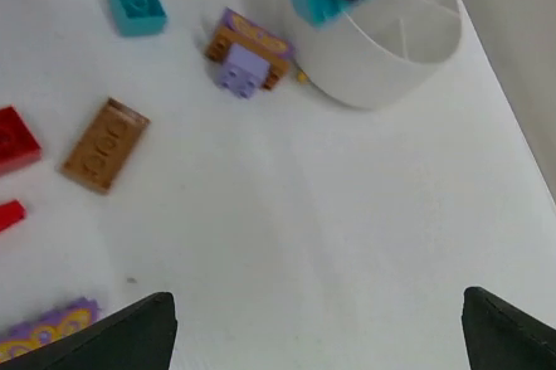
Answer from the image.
If the purple lego at x=242, y=74 were picked up and set down at the small teal lego at x=139, y=13, it would have traveled across the image to the left.
For the white divided dish at x=376, y=53 to get to the purple lego at x=242, y=74, it must be dragged across the image to the left.
The vertical direction in the picture that takes the small teal lego at x=139, y=13 to the purple lego at x=242, y=74 is down.
